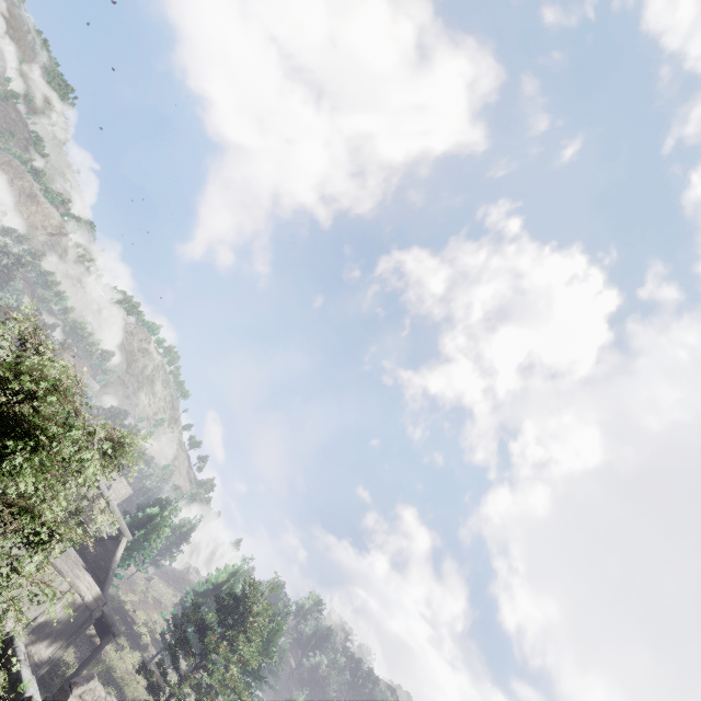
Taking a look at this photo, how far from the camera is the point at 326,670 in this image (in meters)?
71.8

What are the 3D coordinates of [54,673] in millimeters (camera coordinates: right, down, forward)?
(-17038, 18550, 20156)

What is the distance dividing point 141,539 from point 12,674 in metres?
29.6

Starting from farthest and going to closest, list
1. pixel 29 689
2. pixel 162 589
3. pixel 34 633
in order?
1. pixel 162 589
2. pixel 34 633
3. pixel 29 689

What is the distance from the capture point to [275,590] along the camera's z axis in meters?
23.8

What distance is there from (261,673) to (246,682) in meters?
22.7

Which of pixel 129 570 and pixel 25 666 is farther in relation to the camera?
pixel 129 570

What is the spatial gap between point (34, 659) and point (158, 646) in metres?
30.6

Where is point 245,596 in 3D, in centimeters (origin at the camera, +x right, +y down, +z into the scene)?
(-674, 1584, 2258)

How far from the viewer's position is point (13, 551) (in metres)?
17.3

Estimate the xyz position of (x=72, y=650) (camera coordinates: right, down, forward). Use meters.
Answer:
(-19.33, 20.86, 24.41)

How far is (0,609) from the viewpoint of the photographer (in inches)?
665

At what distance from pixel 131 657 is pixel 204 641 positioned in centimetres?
2104

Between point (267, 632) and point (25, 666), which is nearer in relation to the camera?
point (25, 666)

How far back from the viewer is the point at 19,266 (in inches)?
2756

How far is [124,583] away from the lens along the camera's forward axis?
48500 mm

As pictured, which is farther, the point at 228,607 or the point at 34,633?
the point at 228,607

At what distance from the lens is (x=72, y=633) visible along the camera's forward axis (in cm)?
1925

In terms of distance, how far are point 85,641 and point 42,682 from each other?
10.4 meters

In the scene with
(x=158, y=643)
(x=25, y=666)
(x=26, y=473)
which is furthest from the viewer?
(x=158, y=643)

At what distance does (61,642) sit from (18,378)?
23996 millimetres

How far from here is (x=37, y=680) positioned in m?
18.7

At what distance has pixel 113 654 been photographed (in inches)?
1161
